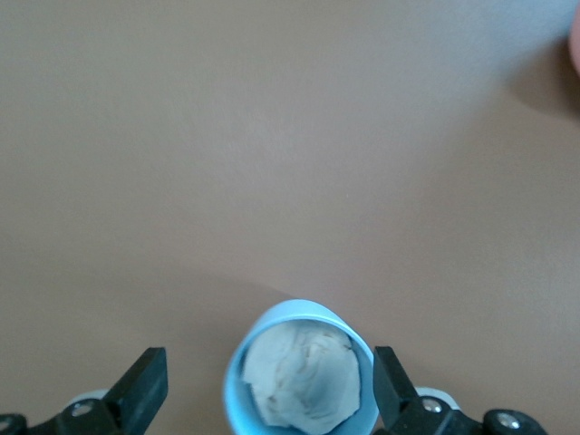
Question: what depth is the point at [445, 144] at
1) 28.5 centimeters
2) 50.9 centimeters
Answer: 1) 28.5 centimeters

Question: What is the depth value of the point at [25, 53]?
1) 16.2 centimeters
2) 27.9 centimeters
Answer: 2) 27.9 centimeters

Question: Going by depth from the camera, is the point at [395, 246] the nearer one relative to the point at [339, 367]?
1) No
2) Yes
Answer: 1) No

Question: I'm wondering how far the point at [438, 247] is from the point at [89, 74].
1) 92.2 centimeters
2) 44.9 centimeters
3) 64.3 centimeters
4) 31.3 centimeters
Answer: 4) 31.3 centimeters

Question: Camera distance of the point at [532, 363]?
1) 17.4 centimeters
2) 10.8 centimeters
3) 28.1 centimeters
4) 45.4 centimeters
Answer: 3) 28.1 centimeters

